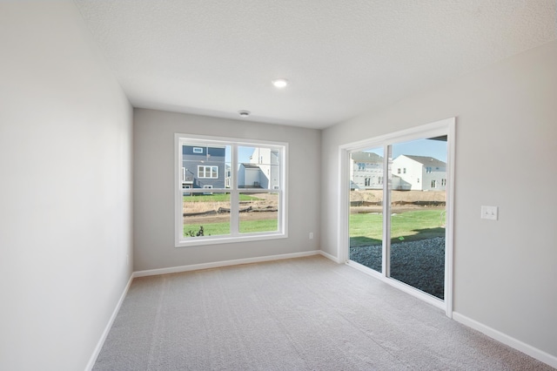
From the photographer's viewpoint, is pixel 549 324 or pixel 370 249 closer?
pixel 549 324

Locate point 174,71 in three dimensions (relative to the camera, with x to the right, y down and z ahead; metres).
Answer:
(-1.02, -1.12, 2.45)

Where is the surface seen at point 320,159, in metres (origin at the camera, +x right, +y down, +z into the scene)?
(0.82, -0.50, 4.86)

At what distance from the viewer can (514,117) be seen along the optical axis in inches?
82.6

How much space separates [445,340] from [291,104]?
3.03 metres

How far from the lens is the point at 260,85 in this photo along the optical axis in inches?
109

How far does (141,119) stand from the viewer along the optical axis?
363 centimetres

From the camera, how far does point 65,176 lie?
1.43 meters

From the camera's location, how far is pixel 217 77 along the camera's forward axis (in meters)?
2.55

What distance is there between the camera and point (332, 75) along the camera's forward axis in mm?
2492

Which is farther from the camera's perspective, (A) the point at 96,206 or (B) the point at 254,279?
(B) the point at 254,279

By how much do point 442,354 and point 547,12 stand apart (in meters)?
2.52

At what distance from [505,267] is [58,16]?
11.9 feet

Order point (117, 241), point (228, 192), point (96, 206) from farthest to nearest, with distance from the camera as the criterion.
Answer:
point (228, 192), point (117, 241), point (96, 206)

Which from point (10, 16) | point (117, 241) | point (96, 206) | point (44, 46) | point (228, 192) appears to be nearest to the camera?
point (10, 16)

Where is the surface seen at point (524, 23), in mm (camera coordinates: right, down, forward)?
(1669, -1096, 1691)

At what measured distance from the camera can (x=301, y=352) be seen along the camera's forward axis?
2.04 m

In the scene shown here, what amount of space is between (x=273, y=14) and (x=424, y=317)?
10.0 ft

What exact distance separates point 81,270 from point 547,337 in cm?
342

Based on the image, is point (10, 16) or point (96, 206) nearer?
point (10, 16)

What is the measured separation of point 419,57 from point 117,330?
11.9 ft

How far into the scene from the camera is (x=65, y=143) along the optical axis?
1433 mm

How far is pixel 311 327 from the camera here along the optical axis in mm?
2396
